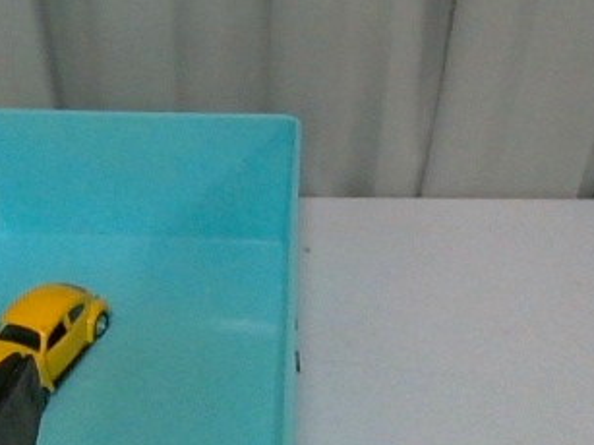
Query: Give me the range from the camera to the spot at pixel column 418, row 271. Round it.
Result: Approx. 21 inches
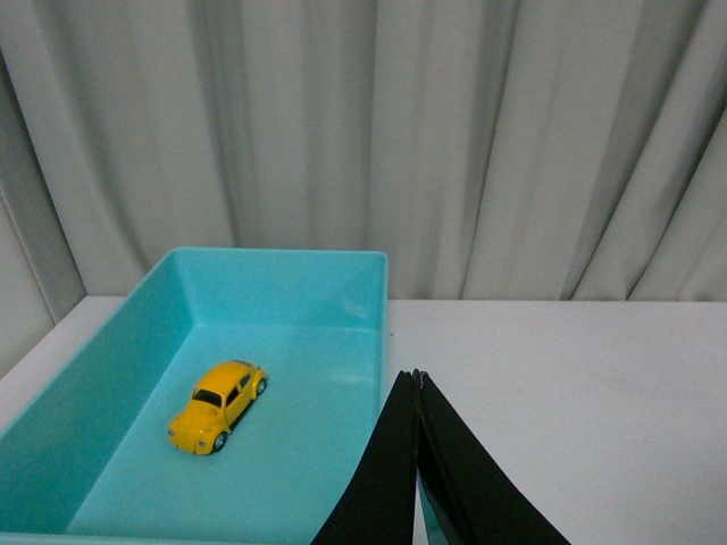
Query: Give me the range from the camera to the spot at pixel column 550, row 203. Round it.
Result: Approx. 20 inches
